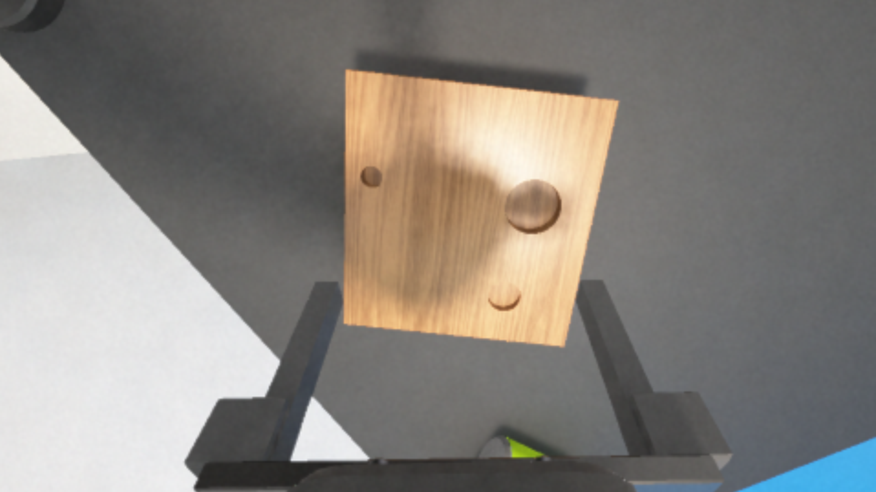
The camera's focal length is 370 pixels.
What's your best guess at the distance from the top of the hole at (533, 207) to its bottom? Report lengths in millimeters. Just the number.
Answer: 12
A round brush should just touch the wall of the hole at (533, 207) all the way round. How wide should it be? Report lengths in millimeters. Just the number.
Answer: 36
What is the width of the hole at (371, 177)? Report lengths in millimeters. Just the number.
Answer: 14
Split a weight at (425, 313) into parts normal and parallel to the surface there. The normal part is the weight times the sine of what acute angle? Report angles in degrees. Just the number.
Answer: 90
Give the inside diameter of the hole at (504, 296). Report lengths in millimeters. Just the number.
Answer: 23
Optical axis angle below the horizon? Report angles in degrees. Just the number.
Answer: 69
